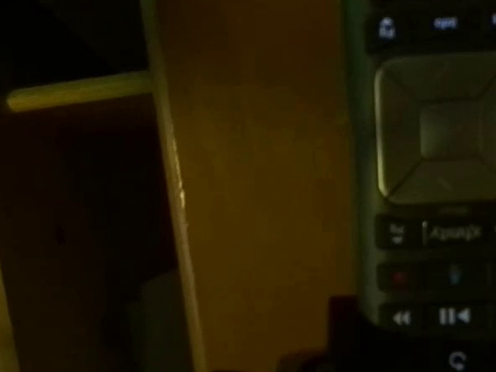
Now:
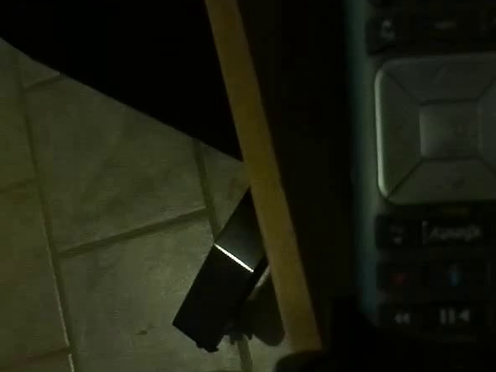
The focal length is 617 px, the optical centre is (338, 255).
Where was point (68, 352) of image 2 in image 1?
out of view
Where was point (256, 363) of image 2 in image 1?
hidden
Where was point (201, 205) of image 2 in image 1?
hidden
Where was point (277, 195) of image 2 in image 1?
out of view
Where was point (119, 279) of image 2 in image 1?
out of view
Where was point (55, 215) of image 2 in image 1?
out of view
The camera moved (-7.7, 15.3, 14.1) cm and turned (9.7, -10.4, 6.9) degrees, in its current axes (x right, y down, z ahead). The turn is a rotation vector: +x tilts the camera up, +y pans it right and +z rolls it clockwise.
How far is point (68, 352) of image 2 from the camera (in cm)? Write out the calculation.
In image 1: out of view, so can't triangulate
Estimated depth: about 107.4 cm
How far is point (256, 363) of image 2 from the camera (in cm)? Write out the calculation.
In image 1: hidden, so can't triangulate
Estimated depth: about 97.2 cm
